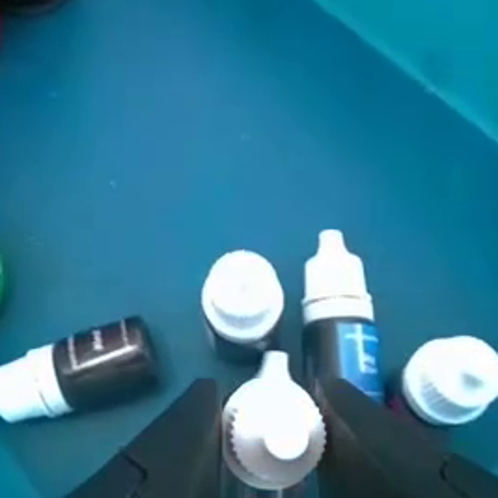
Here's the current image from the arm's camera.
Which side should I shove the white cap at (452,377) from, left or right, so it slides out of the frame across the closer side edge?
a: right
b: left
b
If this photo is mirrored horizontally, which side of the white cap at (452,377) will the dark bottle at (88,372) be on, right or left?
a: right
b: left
a
